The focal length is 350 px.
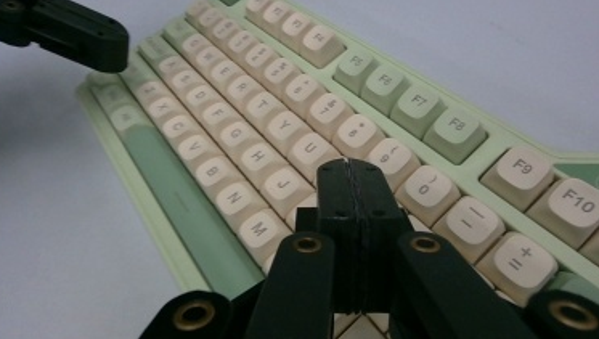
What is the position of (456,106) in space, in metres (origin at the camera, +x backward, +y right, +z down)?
(-0.136, 0.063, -0.025)

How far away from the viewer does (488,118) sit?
14.0 cm

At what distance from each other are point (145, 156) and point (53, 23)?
7.4cm

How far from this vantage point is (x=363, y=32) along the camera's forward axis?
234 millimetres

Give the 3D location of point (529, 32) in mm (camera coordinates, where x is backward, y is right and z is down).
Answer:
(-202, 139, -82)

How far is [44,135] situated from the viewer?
24.1 cm

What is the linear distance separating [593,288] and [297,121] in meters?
0.120

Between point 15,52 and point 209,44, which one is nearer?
point 209,44

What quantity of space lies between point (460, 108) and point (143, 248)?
160 mm

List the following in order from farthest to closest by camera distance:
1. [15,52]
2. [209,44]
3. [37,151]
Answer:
[15,52] → [37,151] → [209,44]

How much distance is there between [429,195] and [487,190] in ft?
0.075

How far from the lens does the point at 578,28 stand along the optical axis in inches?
7.69

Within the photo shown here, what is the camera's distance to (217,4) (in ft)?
0.780

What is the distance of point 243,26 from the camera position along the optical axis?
0.216 meters

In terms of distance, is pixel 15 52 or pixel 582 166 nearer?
pixel 582 166

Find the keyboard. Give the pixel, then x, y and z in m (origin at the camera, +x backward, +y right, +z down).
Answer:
(169,182), at (-0.161, -0.059, 0.006)

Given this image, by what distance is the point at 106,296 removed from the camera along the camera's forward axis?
167 millimetres

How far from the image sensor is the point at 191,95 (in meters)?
0.187
